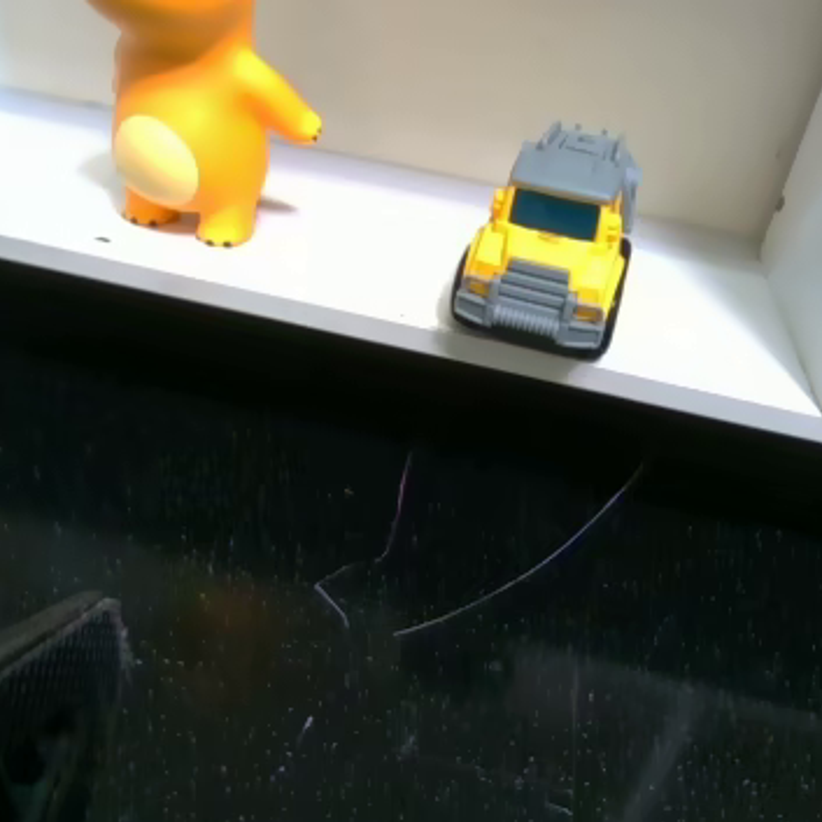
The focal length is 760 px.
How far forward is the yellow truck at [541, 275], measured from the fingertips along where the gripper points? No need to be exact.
19 cm
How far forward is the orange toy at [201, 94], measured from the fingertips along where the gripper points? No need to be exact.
25 cm
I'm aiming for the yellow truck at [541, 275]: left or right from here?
right
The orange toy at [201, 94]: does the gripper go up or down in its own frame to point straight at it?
up
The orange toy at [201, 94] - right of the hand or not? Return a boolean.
false
